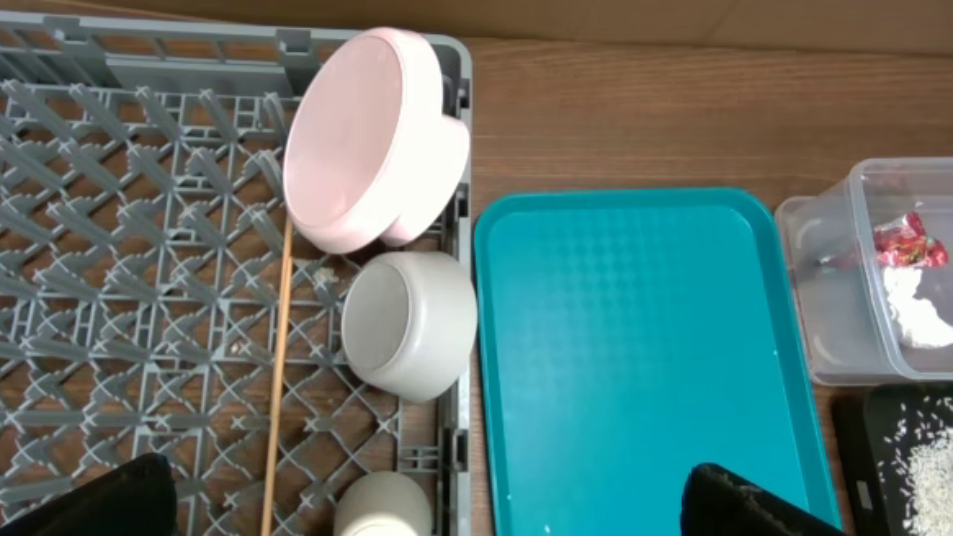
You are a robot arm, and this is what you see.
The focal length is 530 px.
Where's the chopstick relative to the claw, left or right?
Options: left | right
left
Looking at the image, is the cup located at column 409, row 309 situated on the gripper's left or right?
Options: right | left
left
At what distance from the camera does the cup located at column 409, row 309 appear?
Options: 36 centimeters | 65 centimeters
36 centimeters
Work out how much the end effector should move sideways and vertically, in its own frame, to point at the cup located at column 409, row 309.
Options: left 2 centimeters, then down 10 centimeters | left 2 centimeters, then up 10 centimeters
left 2 centimeters, then down 10 centimeters
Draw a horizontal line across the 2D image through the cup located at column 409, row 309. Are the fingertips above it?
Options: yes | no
no
